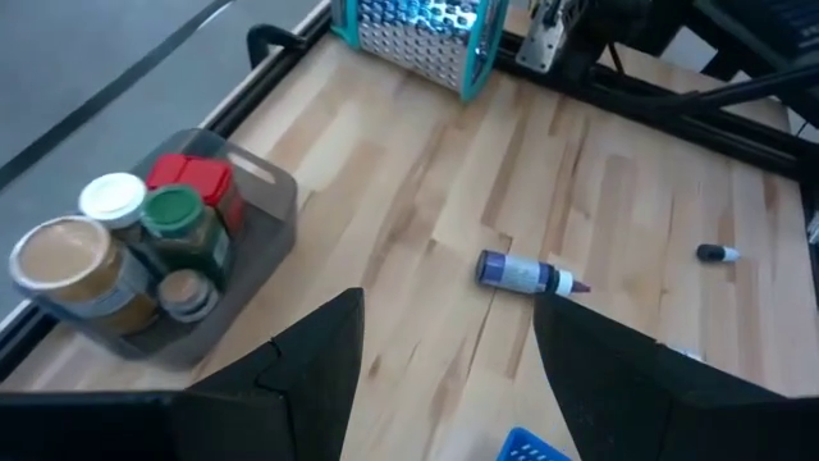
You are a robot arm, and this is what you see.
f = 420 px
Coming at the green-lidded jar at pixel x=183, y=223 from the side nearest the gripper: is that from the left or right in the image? Right.
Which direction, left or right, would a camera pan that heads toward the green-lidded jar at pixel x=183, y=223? Left.
